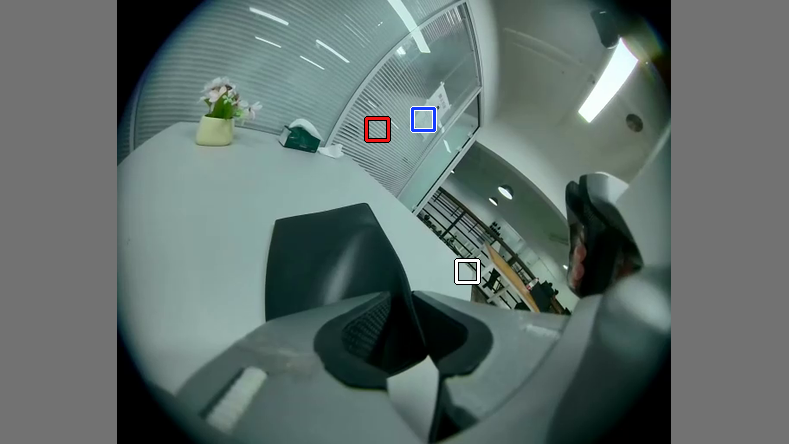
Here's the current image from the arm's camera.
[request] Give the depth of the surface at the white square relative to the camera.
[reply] 0.457 m.
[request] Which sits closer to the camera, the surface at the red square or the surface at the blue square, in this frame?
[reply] That would be the surface at the red square.
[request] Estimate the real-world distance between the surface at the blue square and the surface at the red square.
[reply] About 0.481 m apart.
